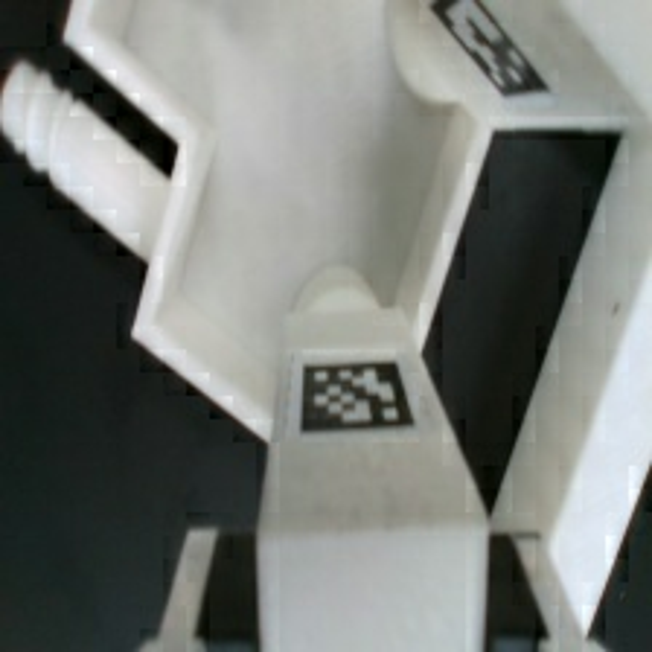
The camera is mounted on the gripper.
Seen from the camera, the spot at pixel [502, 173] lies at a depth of 15 centimeters.
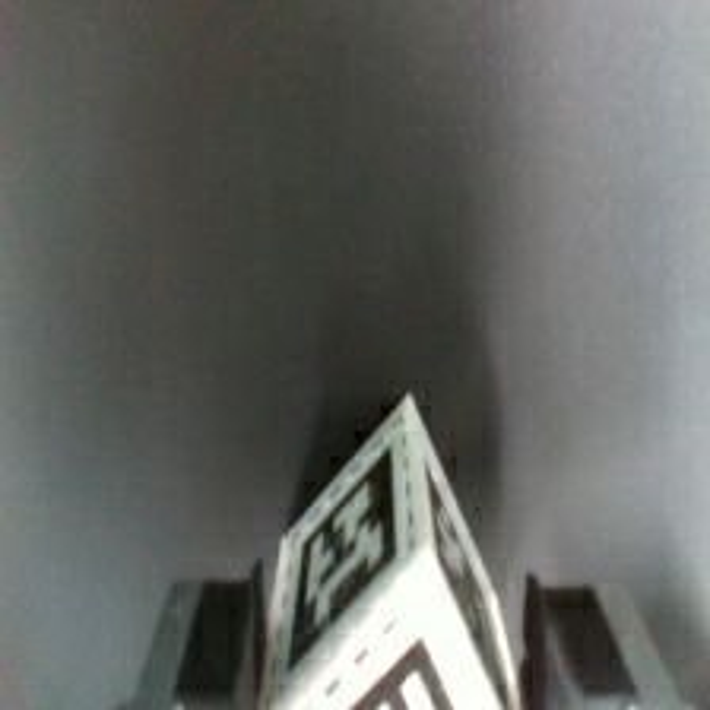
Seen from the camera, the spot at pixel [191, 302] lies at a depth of 9 centimeters.
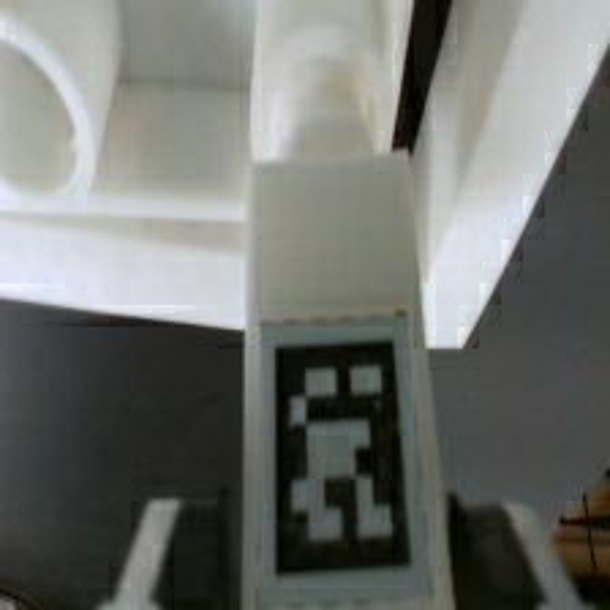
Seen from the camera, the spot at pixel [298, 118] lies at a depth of 9 centimeters.
